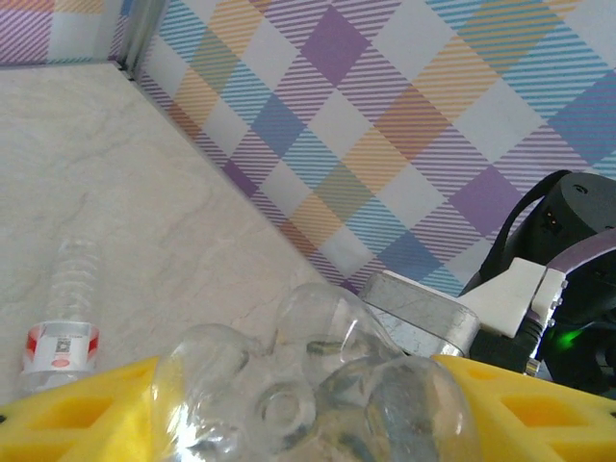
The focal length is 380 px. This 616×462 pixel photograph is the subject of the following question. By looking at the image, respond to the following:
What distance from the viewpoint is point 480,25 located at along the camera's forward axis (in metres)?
0.508

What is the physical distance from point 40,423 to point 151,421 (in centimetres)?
1.8

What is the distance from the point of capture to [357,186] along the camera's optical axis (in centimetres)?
68.8

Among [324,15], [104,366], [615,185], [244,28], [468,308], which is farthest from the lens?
[244,28]

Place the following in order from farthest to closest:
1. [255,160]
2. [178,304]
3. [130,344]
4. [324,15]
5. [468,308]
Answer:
1. [255,160]
2. [324,15]
3. [178,304]
4. [130,344]
5. [468,308]

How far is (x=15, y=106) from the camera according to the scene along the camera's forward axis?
550 millimetres

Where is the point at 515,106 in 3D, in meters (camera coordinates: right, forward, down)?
(0.301, 0.528, -0.178)

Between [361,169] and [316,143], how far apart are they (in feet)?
0.315

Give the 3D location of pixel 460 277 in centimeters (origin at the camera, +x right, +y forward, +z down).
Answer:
(28.1, 67.1, 8.1)

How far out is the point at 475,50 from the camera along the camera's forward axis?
1.715 ft

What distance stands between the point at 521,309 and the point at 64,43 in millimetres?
806

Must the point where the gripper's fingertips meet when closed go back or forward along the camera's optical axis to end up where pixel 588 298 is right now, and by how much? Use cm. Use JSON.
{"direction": "forward", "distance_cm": 7.7}

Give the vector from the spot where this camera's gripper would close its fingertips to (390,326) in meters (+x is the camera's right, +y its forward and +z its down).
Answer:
(0.029, 0.033, -0.004)

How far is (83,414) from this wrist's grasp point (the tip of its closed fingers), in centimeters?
4.8

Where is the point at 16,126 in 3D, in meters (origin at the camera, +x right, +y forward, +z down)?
(-0.406, 0.532, -0.151)

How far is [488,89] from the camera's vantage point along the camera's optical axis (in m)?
0.535

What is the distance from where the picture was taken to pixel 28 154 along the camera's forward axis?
0.517m

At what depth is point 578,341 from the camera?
0.712 feet

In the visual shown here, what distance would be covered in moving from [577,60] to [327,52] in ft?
1.140

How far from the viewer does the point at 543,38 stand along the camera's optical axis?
0.485 meters

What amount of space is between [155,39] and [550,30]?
0.686m

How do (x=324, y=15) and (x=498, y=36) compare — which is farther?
(x=324, y=15)

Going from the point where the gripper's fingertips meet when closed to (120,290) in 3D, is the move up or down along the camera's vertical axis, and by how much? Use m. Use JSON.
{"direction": "down", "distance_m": 0.039}

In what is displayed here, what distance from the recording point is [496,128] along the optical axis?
0.551 metres

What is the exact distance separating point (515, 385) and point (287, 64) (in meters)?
0.668

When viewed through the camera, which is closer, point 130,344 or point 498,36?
point 130,344

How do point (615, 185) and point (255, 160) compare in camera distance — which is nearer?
point (615, 185)
